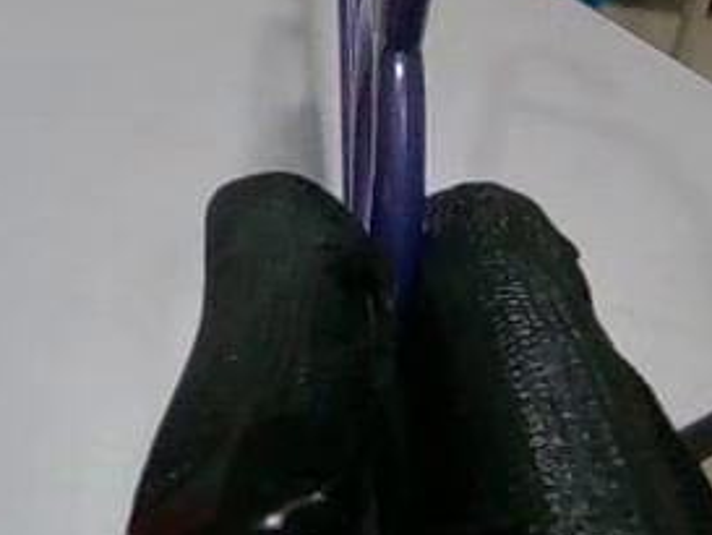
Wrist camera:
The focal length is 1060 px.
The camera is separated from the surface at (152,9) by 0.319 m.
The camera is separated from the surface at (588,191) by 0.267 m.
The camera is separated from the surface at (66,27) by 0.305 m.
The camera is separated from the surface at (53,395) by 0.200 m.
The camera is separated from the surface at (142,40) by 0.303 m.
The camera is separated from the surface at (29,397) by 0.199 m.
